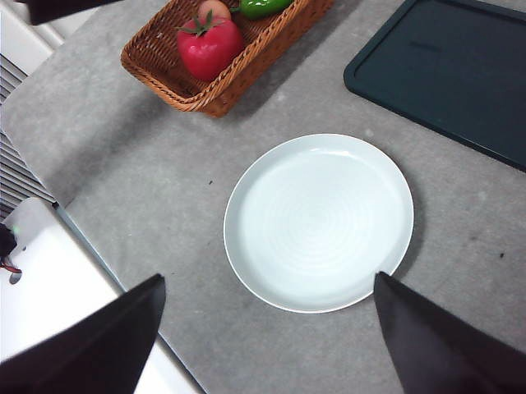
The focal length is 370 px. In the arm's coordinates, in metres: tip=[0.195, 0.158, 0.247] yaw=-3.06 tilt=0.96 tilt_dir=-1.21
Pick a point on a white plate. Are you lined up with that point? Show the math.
White plate: pixel (318, 217)
Going straight down, the gripper lands at: (367, 365)
Offset right in the picture ≈ -0.029 m
Offset up in the picture ≈ 0.134 m
Picture right, in the arm's axes = (cos(yaw), sin(yaw)) = (cos(-3.06), sin(-3.06)) = (-0.997, -0.082)
Picture up, in the arm's axes = (-sin(yaw), cos(yaw)) = (0.082, -0.997)
Move = offset right × picture right + offset up × picture up = -0.029 × (-0.997, -0.082) + 0.134 × (0.082, -0.997) = (0.040, -0.131) m
Goal = tip + move = (0.195, 0.158) + (0.040, -0.131) = (0.235, 0.027) m
Length of the move = √(0.040² + (-0.131)²) = 0.137 m
Lined up (within 0.02 m)? 0.137 ≥ 0.02, so no
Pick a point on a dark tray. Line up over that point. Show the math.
Dark tray: pixel (442, 65)
Going straight down, the gripper lands at: (367, 365)
Offset right in the picture ≈ 0.117 m
Offset up in the picture ≈ 0.287 m
Picture right, in the arm's axes = (cos(yaw), sin(yaw)) = (cos(-3.06), sin(-3.06)) = (-0.997, -0.082)
Picture up, in the arm's axes = (-sin(yaw), cos(yaw)) = (0.082, -0.997)
Move = offset right × picture right + offset up × picture up = 0.117 × (-0.997, -0.082) + 0.287 × (0.082, -0.997) = (-0.093, -0.296) m
Goal = tip + move = (0.195, 0.158) + (-0.093, -0.296) = (0.102, -0.138) m
Length of the move = √((-0.093)² + (-0.296)²) = 0.310 m
Lined up before the move (within 0.02 m)? 0.310 ≥ 0.02, so no
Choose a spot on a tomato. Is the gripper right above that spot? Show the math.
Tomato: pixel (209, 44)
Going straight down, the gripper lands at: (367, 365)
Offset right in the picture ≈ -0.128 m
Offset up in the picture ≈ 0.339 m
Picture right, in the arm's axes = (cos(yaw), sin(yaw)) = (cos(-3.06), sin(-3.06)) = (-0.997, -0.082)
Picture up, in the arm's axes = (-sin(yaw), cos(yaw)) = (0.082, -0.997)
Move = offset right × picture right + offset up × picture up = -0.128 × (-0.997, -0.082) + 0.339 × (0.082, -0.997) = (0.155, -0.327) m
Goal = tip + move = (0.195, 0.158) + (0.155, -0.327) = (0.350, -0.169) m
Length of the move = √(0.155² + (-0.327)²) = 0.362 m
Lined up (within 0.02 m)? 0.362 ≥ 0.02, so no
